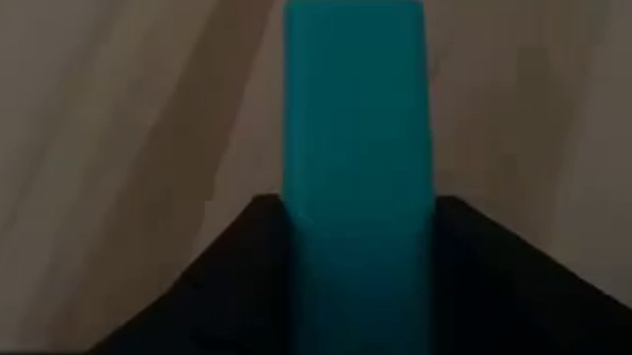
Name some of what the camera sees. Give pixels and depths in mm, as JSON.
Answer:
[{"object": "cyan block", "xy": [354, 155], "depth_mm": 97}]

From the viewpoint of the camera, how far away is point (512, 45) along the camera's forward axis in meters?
0.140

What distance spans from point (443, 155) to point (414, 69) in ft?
0.124

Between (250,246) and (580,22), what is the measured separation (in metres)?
0.097

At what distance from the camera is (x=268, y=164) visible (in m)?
0.140

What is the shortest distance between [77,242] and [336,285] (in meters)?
0.074

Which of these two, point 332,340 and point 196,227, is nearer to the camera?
point 332,340

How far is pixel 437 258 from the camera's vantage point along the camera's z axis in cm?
9.6

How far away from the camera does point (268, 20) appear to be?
0.488 feet

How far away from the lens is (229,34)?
0.489 ft

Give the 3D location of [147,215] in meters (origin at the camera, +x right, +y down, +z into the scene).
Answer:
(-0.037, 0.008, 0.140)

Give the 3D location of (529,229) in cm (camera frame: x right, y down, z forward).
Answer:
(4.3, 1.0, 13.0)

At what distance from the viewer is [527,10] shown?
0.142m

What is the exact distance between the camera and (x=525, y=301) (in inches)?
2.79

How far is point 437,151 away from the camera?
13.6 centimetres

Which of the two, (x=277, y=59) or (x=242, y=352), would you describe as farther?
(x=277, y=59)

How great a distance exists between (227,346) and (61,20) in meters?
0.123
